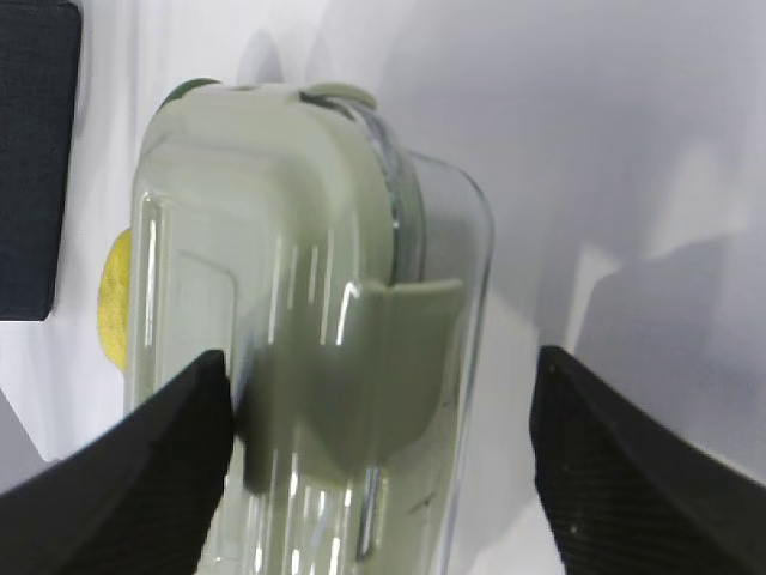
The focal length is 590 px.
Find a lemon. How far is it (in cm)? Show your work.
Pixel: (115, 301)
Edges: (112, 362), (114, 241)
Size in pixels = sqrt((114 - 112)^2 + (362 - 241)^2) = 121 px
Actual size ≈ 5.0 cm
Distance = focal length * actual size / size in pixels = 590 * 5.0 / 121 = 24.4 cm
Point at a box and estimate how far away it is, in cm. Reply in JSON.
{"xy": [301, 301], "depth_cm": 10.1}
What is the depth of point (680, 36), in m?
0.112
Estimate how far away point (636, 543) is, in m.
0.075
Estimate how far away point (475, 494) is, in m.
0.153
